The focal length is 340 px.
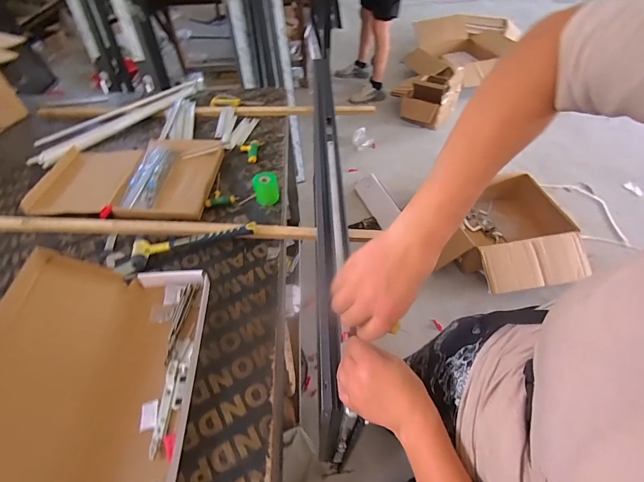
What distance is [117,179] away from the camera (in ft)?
3.04

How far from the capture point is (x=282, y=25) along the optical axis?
1.71 meters

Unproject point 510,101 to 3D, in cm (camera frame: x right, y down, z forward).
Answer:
(17.3, -12.8, 31.6)

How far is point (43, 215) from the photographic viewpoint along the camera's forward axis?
0.81 metres

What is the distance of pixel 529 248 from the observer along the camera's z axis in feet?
5.17

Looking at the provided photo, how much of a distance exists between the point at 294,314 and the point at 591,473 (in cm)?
118.5

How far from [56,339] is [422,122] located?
8.430ft

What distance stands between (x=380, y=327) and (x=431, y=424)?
0.401 ft

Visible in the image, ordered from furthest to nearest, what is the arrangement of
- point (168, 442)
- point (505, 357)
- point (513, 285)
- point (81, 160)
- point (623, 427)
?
1. point (513, 285)
2. point (81, 160)
3. point (168, 442)
4. point (505, 357)
5. point (623, 427)

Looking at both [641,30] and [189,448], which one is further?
[189,448]

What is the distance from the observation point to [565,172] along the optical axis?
2.15 meters

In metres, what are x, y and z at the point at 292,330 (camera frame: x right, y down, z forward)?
(-0.112, 0.336, 1.286)

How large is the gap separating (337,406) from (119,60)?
220.9 centimetres

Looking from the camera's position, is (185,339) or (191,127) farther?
(191,127)

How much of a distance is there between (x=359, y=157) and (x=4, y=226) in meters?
1.96

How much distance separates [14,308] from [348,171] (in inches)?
77.24

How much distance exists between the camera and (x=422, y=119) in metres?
2.60

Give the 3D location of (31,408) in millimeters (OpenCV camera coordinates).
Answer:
(-392, 226, 464)

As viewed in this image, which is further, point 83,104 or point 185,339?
point 83,104

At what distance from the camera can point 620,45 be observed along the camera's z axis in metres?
0.23

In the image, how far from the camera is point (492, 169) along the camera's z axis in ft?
1.10

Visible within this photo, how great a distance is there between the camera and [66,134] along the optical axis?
1033 millimetres

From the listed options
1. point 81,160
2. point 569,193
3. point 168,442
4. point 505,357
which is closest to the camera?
point 505,357
